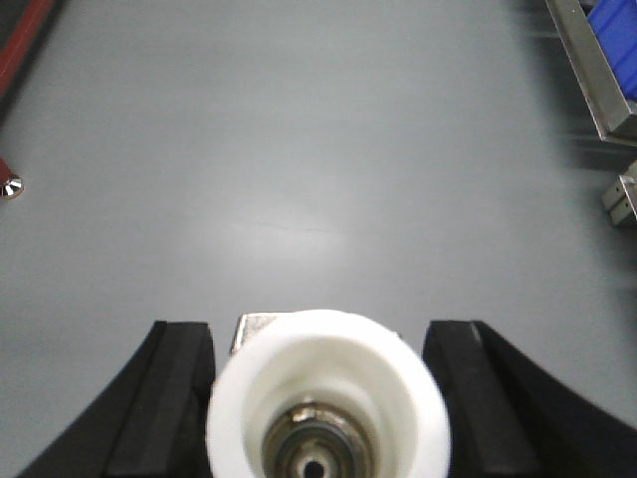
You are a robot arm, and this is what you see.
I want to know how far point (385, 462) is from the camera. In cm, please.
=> Approximately 10.5 cm
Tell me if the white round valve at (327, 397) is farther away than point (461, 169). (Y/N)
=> N
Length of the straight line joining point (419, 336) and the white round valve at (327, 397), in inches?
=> Approximately 45.5 in
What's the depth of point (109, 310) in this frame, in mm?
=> Approximately 1214 mm
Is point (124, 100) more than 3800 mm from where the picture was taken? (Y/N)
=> N
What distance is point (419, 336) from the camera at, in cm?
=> Approximately 122.0 cm
